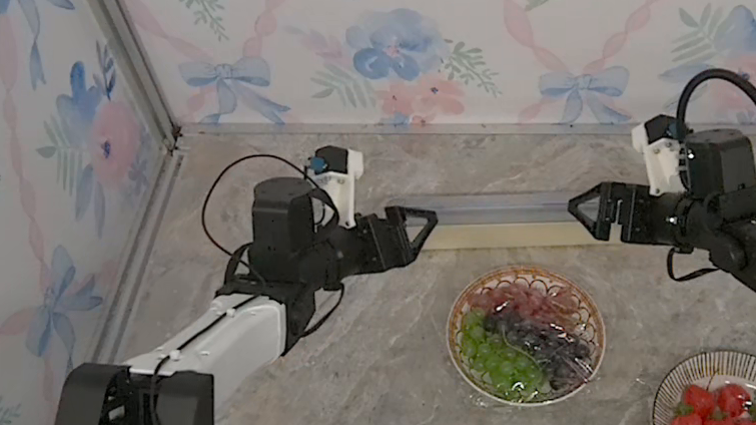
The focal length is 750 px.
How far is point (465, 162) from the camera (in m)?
1.200
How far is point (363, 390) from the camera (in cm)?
95.0
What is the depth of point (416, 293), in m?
1.040
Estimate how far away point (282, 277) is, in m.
0.738
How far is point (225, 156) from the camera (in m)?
1.208
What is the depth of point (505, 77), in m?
1.194
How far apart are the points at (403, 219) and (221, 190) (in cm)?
46.8
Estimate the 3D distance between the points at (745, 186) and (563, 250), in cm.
38.5
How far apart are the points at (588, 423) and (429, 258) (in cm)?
32.4
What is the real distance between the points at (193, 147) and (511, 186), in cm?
52.5
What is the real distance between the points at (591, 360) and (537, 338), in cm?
7.5
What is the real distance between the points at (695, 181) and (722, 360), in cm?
29.6
